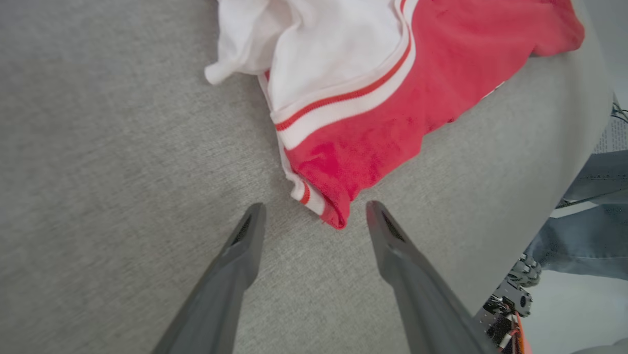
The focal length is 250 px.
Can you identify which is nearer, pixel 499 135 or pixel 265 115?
pixel 265 115

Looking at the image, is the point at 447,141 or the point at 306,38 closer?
the point at 306,38

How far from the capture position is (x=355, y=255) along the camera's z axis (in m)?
0.152

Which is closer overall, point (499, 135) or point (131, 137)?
point (131, 137)

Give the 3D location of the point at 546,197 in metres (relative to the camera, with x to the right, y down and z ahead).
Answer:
(0.256, 0.022, 0.270)

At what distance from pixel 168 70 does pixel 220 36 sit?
0.031m

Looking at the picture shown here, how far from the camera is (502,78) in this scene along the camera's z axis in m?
0.208

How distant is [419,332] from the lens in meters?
0.062

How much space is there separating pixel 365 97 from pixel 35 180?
14.3 cm

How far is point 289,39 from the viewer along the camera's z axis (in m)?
0.108

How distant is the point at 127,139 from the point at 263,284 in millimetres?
91

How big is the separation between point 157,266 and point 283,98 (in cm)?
9.2

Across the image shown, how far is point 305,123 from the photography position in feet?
0.375

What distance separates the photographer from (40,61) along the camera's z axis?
102 mm

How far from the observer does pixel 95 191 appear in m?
0.106

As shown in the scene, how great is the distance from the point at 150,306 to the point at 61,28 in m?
0.128

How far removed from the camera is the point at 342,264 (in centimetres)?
14.8

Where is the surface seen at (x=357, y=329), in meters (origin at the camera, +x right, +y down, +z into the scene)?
(0.026, 0.091, 0.154)

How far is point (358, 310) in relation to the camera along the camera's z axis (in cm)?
15.3

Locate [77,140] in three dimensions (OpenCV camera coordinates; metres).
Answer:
(-0.099, -0.015, 0.105)

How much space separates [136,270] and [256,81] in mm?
104
